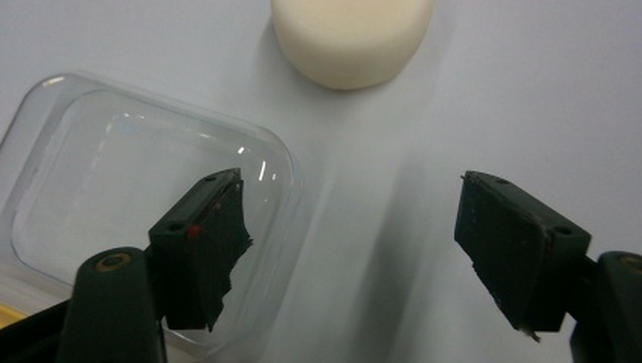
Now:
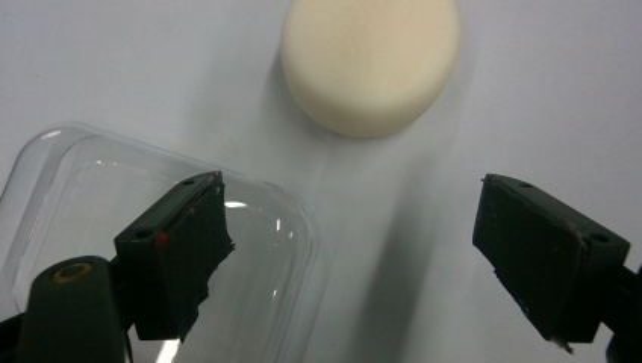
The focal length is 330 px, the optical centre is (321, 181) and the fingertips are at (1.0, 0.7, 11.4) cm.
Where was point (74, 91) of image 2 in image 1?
[79, 42]
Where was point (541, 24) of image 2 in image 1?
out of view
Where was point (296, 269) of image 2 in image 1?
[278, 214]
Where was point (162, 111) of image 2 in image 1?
[166, 62]
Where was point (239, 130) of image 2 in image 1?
[237, 81]
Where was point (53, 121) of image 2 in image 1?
[55, 69]
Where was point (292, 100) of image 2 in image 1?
[281, 53]
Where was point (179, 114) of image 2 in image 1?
[182, 65]
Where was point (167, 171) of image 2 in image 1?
[169, 119]
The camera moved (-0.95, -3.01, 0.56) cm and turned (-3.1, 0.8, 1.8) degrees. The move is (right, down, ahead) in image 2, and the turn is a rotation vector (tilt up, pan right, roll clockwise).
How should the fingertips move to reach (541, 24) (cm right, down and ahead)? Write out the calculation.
In image 1: out of view, so can't triangulate
Depth ≈ 14.3 cm
Right of the camera ≈ 9.7 cm
Down from the camera ≈ -6.9 cm
From the fingertips = (right, down, depth) - fingertips = (9.7, -6.9, 14.3) - (1.0, 0.7, 11.4) = (8.7, -7.6, 2.9) cm
If I closed now, would that point be between the fingertips? no
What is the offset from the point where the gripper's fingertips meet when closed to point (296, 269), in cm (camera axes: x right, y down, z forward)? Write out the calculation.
In image 1: (278, 214)
Lens distortion: small
With the camera's turn undone = (278, 214) rotated by (3.1, -0.8, -1.8) degrees = (274, 197)
Shift in y = 197 - 269 = -72 px
Pixels from centre = 197 - 181 = 16 px
Depth = (focal length × move down - pixels from centre × move ahead) / shift = (330 × (-3.01) - 16 × 0.56) / (-72) = (-993.3 - 8.96) / (-72) = -1002.26 / (-72) = 13.9 cm
Right of the camera = (x - centre x) × depth / focal length = (296 - 321) × 13.9 / 330 = -1.1 cm
Down from the camera = (y - centre y) × depth / focal length = (269 - 181) × 13.9 / 330 = 3.7 cm
From the fingertips = (right, down, depth) - fingertips = (-1.1, 3.7, 13.9) - (1.0, 0.7, 11.4) = (-2.1, 3.0, 2.5) cm
If I closed now, would that point be between the fingertips? no
